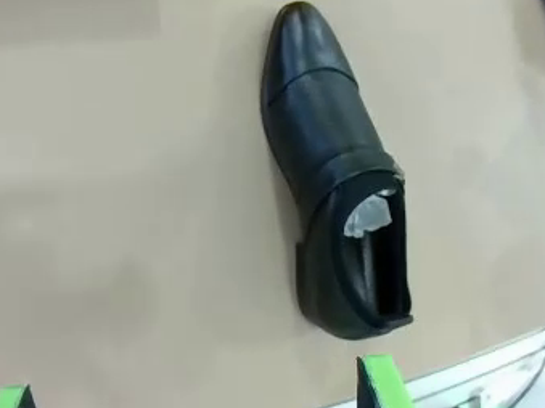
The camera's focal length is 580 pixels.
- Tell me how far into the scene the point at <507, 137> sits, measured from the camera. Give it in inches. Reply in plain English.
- The distance between the lens and the point at <507, 137> is 24 in.
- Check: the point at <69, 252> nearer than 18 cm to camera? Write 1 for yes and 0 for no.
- 0
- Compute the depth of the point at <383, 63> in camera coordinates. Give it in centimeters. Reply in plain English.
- Relative to the camera, the point at <383, 63> sits at a depth of 54 cm.
